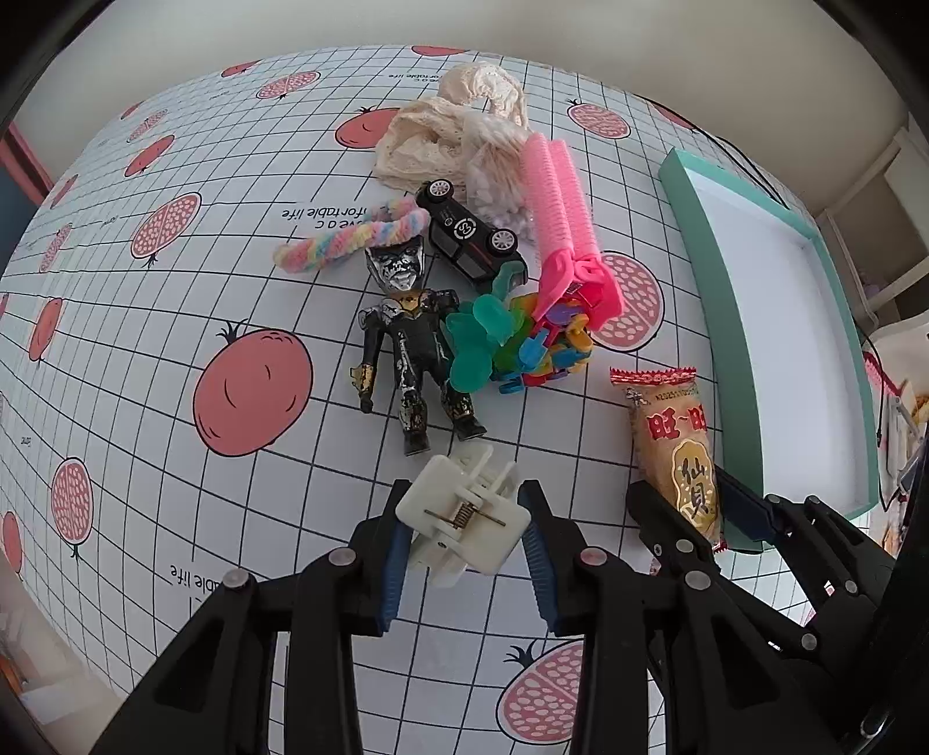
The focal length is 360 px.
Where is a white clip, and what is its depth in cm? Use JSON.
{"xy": [463, 509], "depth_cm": 10.0}
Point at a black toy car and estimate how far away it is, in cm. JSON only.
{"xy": [475, 247], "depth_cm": 14.8}
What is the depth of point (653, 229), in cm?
20.2
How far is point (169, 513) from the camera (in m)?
0.130
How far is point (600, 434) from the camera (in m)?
0.160
